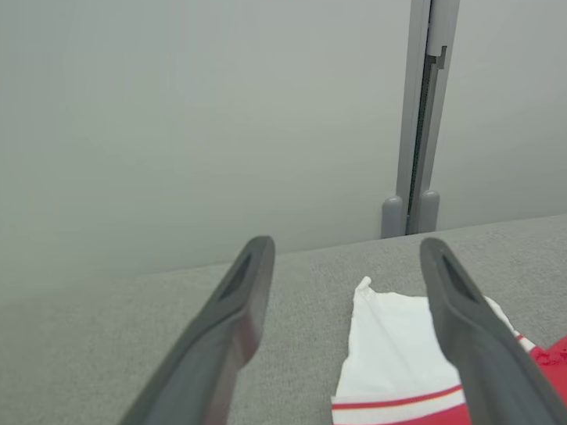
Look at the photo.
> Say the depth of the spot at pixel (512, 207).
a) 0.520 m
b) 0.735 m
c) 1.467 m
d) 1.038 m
b
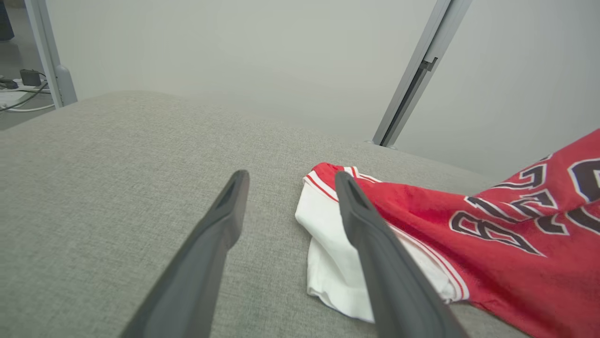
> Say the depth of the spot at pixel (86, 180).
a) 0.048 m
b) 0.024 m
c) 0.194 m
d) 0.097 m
c
